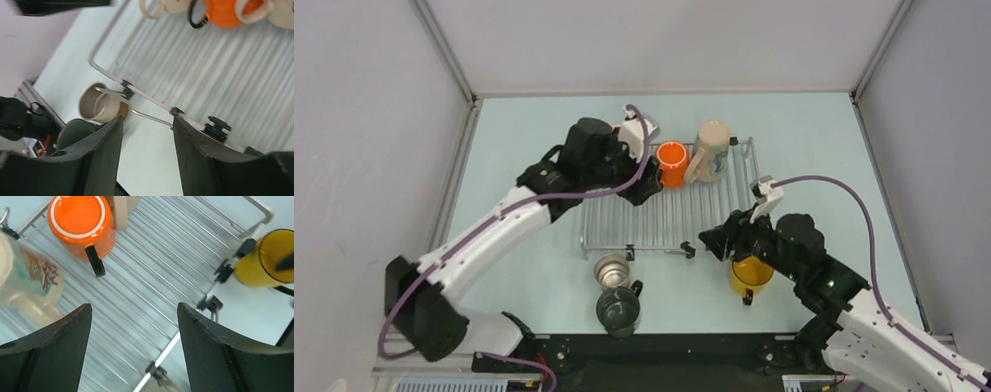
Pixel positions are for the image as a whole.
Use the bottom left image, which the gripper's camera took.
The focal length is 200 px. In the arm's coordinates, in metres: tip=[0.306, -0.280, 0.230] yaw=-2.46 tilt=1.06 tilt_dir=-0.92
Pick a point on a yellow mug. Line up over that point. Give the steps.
Yellow mug: pixel (266, 259)
Spot straight below the gripper: (129, 315)
Gap right in the picture ≈ 0.229 m
Gap up in the picture ≈ 0.090 m
Picture right, in the arm's axes = (cos(yaw), sin(yaw)) = (cos(-2.46), sin(-2.46)) = (-0.777, -0.630)
Picture up, in the arm's axes = (-sin(yaw), cos(yaw)) = (0.630, -0.777)
Move = gap right × picture right + gap up × picture up = 0.229 × (-0.777, -0.630) + 0.090 × (0.630, -0.777) = (-0.121, -0.214) m
Target = tip + move = (0.306, -0.280) + (-0.121, -0.214) = (0.185, -0.494) m
Length of the move = √((-0.121)² + (-0.214)²) = 0.246 m
Lined up already (within 0.02 m)? 0.246 ≥ 0.02, so no
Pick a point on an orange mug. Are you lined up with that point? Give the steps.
Orange mug: pixel (81, 220)
Spot straight below the gripper: (129, 315)
Gap right in the picture ≈ -0.066 m
Gap up in the picture ≈ 0.120 m
Picture right, in the arm's axes = (cos(yaw), sin(yaw)) = (cos(-2.46), sin(-2.46)) = (-0.777, -0.630)
Picture up, in the arm's axes = (-sin(yaw), cos(yaw)) = (0.630, -0.777)
Move = gap right × picture right + gap up × picture up = -0.066 × (-0.777, -0.630) + 0.120 × (0.630, -0.777) = (0.127, -0.052) m
Target = tip + move = (0.306, -0.280) + (0.127, -0.052) = (0.433, -0.332) m
Length of the move = √(0.127² + (-0.052)²) = 0.137 m
Lined up (within 0.02 m)? 0.137 ≥ 0.02, so no
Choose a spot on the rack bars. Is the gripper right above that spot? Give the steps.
Rack bars: pixel (176, 256)
Spot straight below the gripper: (129, 315)
Gap right in the picture ≈ 0.090 m
Gap up in the picture ≈ 0.112 m
Picture right, in the arm's axes = (cos(yaw), sin(yaw)) = (cos(-2.46), sin(-2.46)) = (-0.777, -0.630)
Picture up, in the arm's axes = (-sin(yaw), cos(yaw)) = (0.630, -0.777)
Move = gap right × picture right + gap up × picture up = 0.090 × (-0.777, -0.630) + 0.112 × (0.630, -0.777) = (0.001, -0.144) m
Target = tip + move = (0.306, -0.280) + (0.001, -0.144) = (0.307, -0.424) m
Length of the move = √(0.001² + (-0.144)²) = 0.144 m
Lined up (within 0.02 m)? 0.144 ≥ 0.02, so no
